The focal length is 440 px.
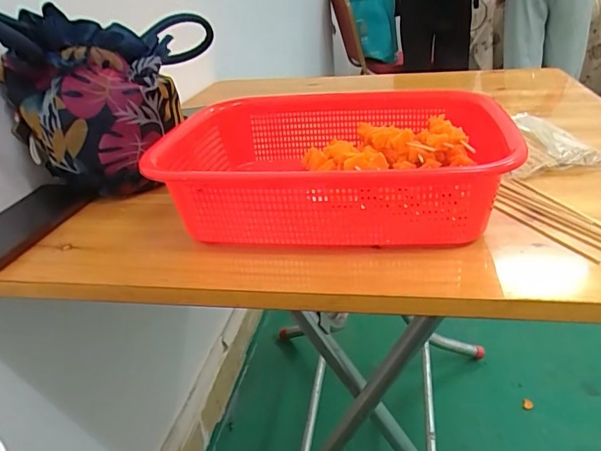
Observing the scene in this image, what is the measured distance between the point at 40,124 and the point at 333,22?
6.377 feet

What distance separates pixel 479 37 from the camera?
2.067m

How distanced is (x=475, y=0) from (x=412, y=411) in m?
1.759

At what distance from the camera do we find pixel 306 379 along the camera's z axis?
3.917 ft

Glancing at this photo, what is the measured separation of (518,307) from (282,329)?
3.394 ft

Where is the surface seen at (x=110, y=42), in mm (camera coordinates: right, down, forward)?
(-215, -208, 517)

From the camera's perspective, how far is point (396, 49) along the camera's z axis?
2.187 m

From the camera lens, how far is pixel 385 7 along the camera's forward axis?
6.776 feet

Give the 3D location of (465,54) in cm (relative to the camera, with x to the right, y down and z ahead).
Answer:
(81.3, -84.2, 208.7)

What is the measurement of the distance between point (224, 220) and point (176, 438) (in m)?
0.661

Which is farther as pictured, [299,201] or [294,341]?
[294,341]

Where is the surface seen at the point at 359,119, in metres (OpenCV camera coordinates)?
(0.073, -0.129, 0.530)

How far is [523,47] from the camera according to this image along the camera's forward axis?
77.70 inches

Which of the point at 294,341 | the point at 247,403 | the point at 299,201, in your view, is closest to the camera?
the point at 299,201

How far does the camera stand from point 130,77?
0.496 metres

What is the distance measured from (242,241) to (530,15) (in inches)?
79.76

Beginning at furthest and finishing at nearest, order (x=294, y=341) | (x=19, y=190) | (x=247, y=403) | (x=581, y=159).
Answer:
(x=294, y=341) > (x=247, y=403) > (x=19, y=190) > (x=581, y=159)

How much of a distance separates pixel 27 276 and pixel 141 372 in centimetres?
31.2

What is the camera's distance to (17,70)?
1.698 ft

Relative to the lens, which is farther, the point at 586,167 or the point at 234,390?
the point at 234,390

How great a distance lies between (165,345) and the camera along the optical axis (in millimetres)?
708

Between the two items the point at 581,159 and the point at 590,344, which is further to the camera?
the point at 590,344

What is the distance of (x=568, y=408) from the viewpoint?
983 millimetres
